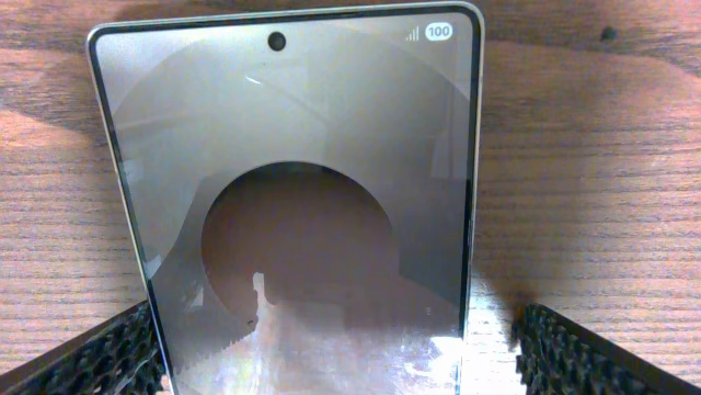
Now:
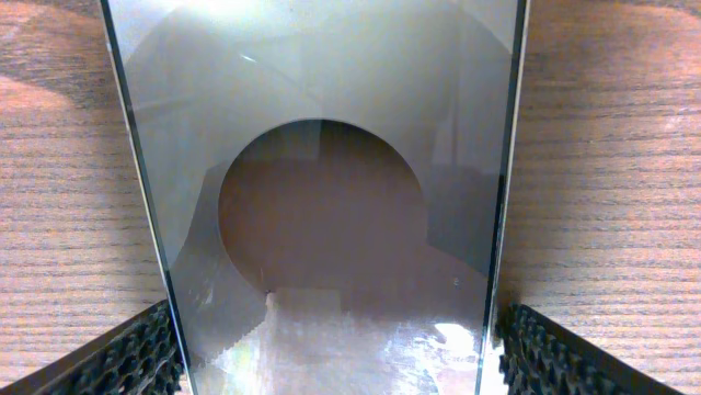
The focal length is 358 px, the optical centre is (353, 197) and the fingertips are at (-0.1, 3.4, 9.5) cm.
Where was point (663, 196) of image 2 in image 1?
[651, 230]
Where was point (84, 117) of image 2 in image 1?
[101, 155]
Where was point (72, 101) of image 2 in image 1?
[91, 140]
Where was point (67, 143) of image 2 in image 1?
[84, 178]
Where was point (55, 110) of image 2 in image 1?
[74, 148]
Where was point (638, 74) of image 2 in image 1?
[623, 116]
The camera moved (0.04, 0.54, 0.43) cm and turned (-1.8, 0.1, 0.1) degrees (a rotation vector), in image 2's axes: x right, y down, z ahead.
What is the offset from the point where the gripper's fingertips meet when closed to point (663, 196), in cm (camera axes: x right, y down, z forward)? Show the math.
Match in image 1: (651, 230)
Lens distortion: small
Without the rotation = (651, 230) rotated by (1.8, -0.1, -0.1) degrees = (649, 218)
Parallax in y = 218 - 196 = 22 px
Pixels from centre = 218 - 197 = 21 px
Depth = (focal length × move down - pixels from centre × move ahead) / parallax = (358 × 0.54 - 21 × 0.43) / 22 = (193.32 - 9.03) / 22 = 184.29 / 22 = 8.4 cm
Right of the camera ≈ 7.4 cm
Down from the camera ≈ 0.0 cm
From the fingertips = (right, down, depth) - fingertips = (7.4, 0.0, 8.4) - (-0.1, 3.4, 9.5) = (7.5, -3.4, -1.1) cm
Between the fingers? no
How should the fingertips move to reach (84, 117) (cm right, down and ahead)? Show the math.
Match in image 1: (101, 155)
Lens distortion: small
Without the rotation = (101, 155) rotated by (1.8, -0.1, -0.1) degrees = (99, 144)
Parallax in y = 144 - 117 = 27 px
Pixels from centre = 144 - 197 = -53 px
Depth = (focal length × move down - pixels from centre × move ahead) / parallax = (358 × 0.54 - (-53) × 0.43) / 27 = (193.32 - (-22.79)) / 27 = 216.11 / 27 = 8.0 cm
Right of the camera = (x - centre x) × depth / focal length = (84 - 353) × 8.0 / 358 = -6.0 cm
Down from the camera = (y - centre y) × depth / focal length = (117 - 197) × 8.0 / 358 = -1.8 cm
From the fingertips = (right, down, depth) - fingertips = (-6.0, -1.8, 8.0) - (-0.1, 3.4, 9.5) = (-5.9, -5.2, -1.5) cm
Between the fingers? no
